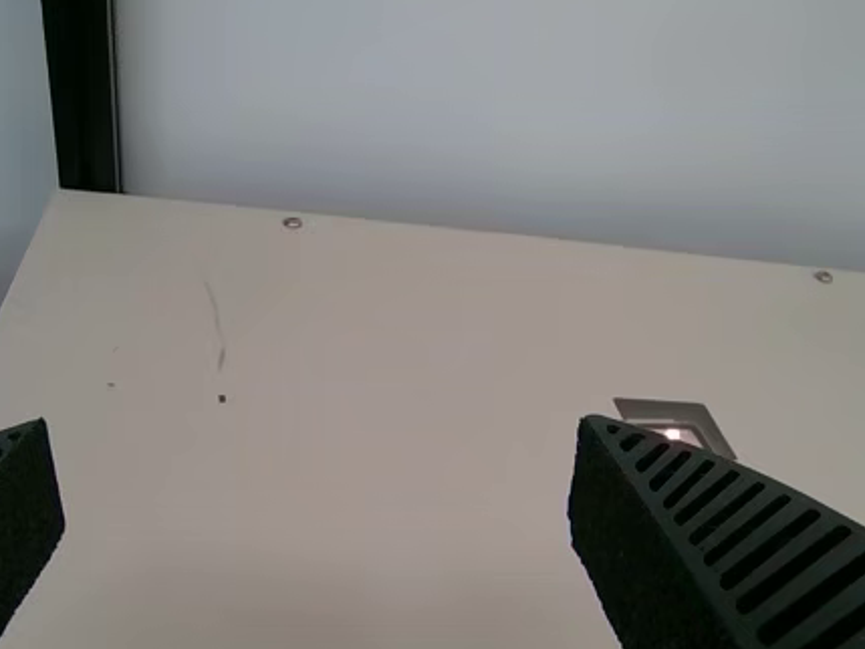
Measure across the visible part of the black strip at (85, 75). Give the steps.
Physical size ≈ 4.2 cm
Edge pixels: (50, 77), (114, 74)
Apparent size = √((114 - 50)² + (77 - 74)²) = 64 px
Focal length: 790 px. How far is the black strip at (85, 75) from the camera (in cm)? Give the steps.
Distance = focal length × physical size / apparent size = 790 × 4.2 / 64 = 51.8 cm
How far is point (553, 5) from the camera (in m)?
0.553
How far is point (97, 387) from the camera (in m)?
0.409
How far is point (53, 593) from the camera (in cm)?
31.3
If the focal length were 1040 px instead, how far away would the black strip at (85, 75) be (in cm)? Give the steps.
Distance = focal length × physical size / apparent size = 1040 × 4.2 / 64 = 68.2 cm
